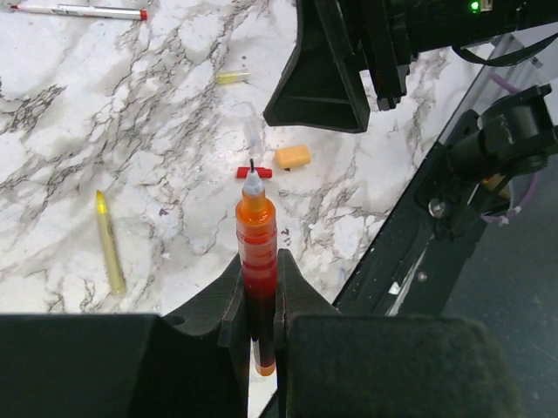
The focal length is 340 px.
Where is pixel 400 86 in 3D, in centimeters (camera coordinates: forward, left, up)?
(18.7, -6.5, 7.0)

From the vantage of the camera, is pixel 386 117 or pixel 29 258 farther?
pixel 386 117

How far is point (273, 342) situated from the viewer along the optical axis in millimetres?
43

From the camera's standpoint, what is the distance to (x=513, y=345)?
1.474ft

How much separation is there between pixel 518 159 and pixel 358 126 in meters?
0.28

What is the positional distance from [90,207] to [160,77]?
6.72 inches

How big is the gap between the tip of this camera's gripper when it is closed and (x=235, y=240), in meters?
0.23

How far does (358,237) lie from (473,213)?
0.616 feet

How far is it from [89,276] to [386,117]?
0.42m

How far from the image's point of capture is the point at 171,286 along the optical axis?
34.4cm

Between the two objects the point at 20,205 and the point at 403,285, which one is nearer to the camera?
the point at 20,205

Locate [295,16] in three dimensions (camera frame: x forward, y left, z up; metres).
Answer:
(0.477, -0.019, 0.276)

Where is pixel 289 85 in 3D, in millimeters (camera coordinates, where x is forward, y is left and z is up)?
(217, -5, 81)

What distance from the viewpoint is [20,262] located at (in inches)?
12.22

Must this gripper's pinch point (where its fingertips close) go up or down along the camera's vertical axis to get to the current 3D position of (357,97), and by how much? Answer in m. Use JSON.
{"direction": "up", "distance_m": 0.085}

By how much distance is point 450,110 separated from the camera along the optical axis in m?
0.52

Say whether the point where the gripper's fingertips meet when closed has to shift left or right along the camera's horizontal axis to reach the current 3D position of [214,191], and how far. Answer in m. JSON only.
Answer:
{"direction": "left", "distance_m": 0.069}

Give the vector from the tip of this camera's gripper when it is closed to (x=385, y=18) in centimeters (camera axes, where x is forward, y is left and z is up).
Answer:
(1.1, -5.6, 11.1)

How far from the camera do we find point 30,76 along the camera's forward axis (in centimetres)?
35.2

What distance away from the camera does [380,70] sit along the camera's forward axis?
182mm

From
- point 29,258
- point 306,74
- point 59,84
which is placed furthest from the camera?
point 59,84

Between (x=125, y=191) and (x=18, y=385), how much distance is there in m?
0.35

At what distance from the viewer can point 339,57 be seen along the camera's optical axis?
0.17 m

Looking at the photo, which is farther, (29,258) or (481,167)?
(481,167)

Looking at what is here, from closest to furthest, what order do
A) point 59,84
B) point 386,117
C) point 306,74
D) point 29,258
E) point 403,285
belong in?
point 306,74, point 29,258, point 59,84, point 403,285, point 386,117

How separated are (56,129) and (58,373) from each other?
0.39m

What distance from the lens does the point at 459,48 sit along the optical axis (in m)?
0.17
